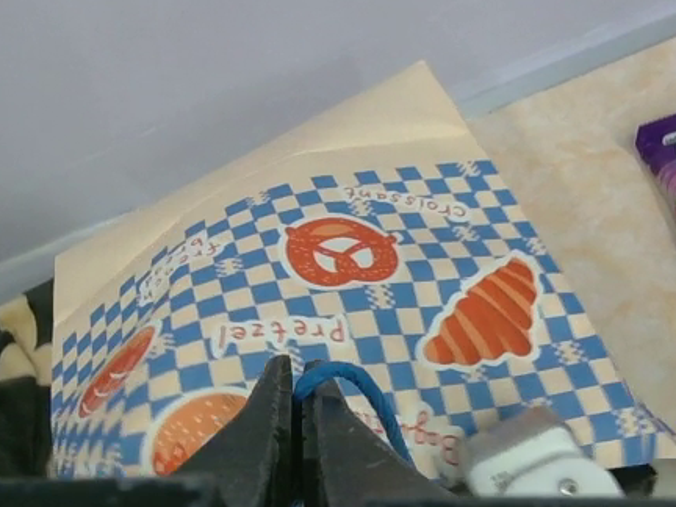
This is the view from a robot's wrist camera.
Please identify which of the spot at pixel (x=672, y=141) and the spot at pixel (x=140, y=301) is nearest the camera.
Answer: the spot at pixel (x=140, y=301)
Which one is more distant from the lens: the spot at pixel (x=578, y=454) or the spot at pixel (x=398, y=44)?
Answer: the spot at pixel (x=398, y=44)
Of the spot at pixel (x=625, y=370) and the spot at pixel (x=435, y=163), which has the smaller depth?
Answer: the spot at pixel (x=435, y=163)
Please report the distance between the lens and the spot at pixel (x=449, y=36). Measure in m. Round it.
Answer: 0.52 m
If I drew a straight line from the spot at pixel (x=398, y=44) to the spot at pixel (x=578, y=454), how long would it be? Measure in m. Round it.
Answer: 0.38 m
